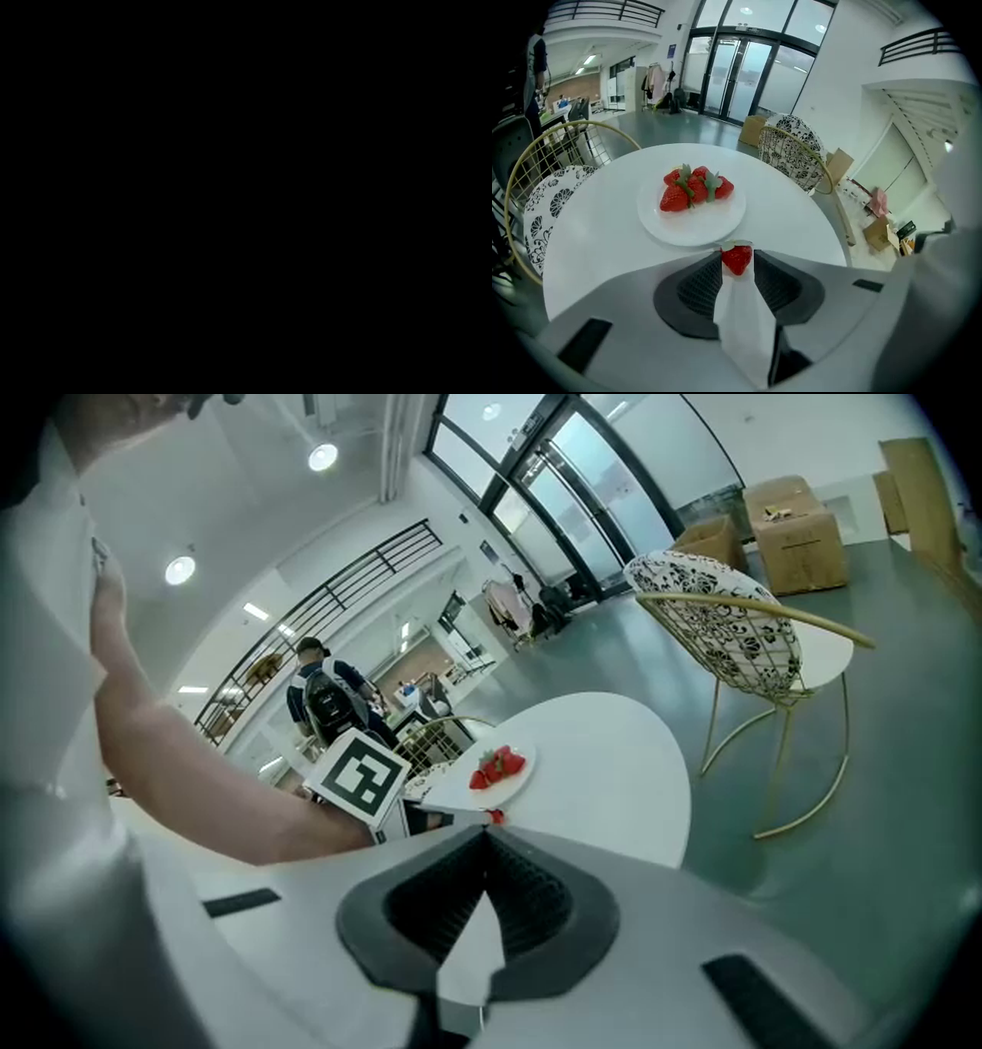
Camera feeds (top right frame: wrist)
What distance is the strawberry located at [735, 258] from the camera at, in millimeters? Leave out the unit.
98
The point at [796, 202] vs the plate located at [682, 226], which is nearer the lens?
plate located at [682, 226]
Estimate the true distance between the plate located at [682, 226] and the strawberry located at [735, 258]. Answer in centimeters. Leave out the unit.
6.8
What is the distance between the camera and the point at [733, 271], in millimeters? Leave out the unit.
102
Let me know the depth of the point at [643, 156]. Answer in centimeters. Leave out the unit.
19.9
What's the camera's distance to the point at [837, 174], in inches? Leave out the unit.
98.1
